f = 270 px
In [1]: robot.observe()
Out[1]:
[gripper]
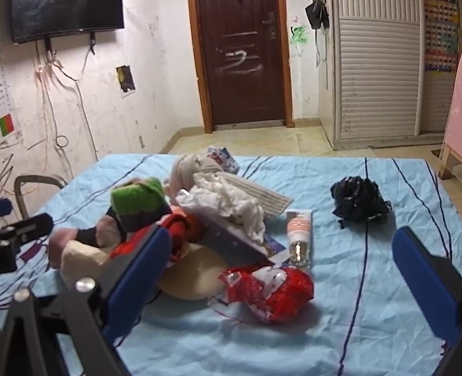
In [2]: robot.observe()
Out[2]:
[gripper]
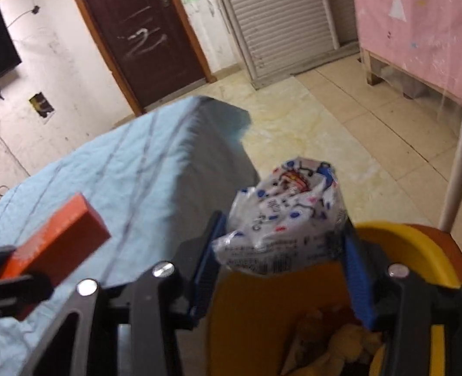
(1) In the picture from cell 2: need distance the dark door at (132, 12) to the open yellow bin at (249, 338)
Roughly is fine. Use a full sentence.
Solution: A string stretched from the dark door at (132, 12) to the open yellow bin at (249, 338) would measure 2.6m.
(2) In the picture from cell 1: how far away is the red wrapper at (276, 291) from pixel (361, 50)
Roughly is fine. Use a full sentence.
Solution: The Euclidean distance from pixel (361, 50) to the red wrapper at (276, 291) measures 2.0m.
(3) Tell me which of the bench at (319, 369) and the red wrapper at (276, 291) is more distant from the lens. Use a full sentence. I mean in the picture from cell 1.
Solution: Out of the bench at (319, 369) and the red wrapper at (276, 291), the one further from the camera is the red wrapper.
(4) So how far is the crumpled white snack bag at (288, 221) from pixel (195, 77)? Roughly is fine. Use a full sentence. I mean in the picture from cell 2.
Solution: As the crow flies, the crumpled white snack bag at (288, 221) to pixel (195, 77) is 2.7m.
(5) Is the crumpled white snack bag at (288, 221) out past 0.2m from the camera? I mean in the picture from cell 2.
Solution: no
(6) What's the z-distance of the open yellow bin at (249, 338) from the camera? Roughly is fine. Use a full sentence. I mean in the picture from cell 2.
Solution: From the lens, the open yellow bin at (249, 338) is about 0.3m away.
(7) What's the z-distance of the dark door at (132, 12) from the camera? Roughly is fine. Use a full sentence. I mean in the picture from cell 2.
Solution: The camera sees the dark door at (132, 12) at a depth of 2.0m.
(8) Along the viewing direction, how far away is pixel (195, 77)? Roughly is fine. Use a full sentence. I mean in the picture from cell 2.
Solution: The range from the camera to pixel (195, 77) is 2.5m.
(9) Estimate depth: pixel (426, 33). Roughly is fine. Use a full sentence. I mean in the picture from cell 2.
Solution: The range from the camera to pixel (426, 33) is 0.8m.
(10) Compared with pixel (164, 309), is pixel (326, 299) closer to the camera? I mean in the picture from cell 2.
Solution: no
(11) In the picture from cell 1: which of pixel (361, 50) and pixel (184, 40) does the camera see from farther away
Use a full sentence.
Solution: Of pixel (361, 50) and pixel (184, 40), the one sitting further away is pixel (184, 40).
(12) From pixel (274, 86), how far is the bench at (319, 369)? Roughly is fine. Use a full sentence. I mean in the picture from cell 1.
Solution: The vector from pixel (274, 86) to the bench at (319, 369) has a length of 2.6m.
